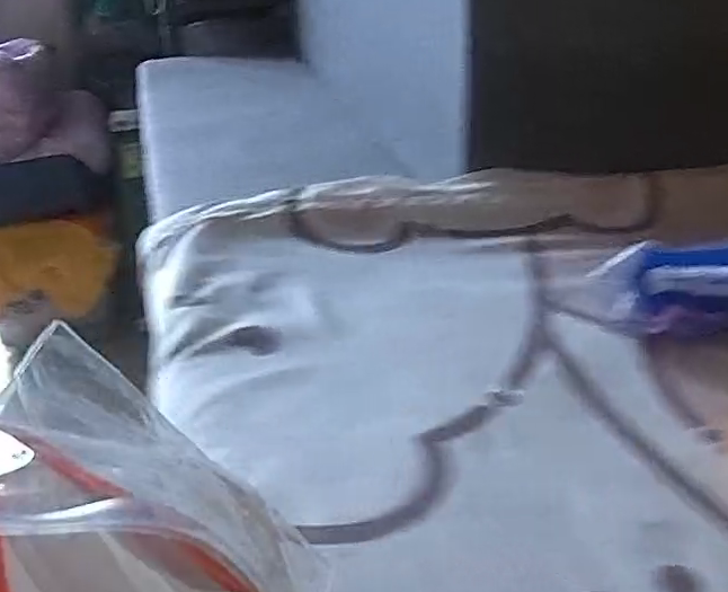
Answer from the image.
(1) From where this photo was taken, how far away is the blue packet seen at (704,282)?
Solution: approx. 0.456 m
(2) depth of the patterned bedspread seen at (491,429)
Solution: approx. 0.404 m
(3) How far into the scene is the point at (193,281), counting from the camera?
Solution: approx. 0.526 m
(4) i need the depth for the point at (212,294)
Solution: approx. 0.512 m
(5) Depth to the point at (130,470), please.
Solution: approx. 0.142 m
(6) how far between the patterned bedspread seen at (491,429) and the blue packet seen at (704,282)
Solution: approx. 0.162 m
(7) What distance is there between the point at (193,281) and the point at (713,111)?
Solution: approx. 0.456 m
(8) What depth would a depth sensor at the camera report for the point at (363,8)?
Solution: approx. 0.837 m
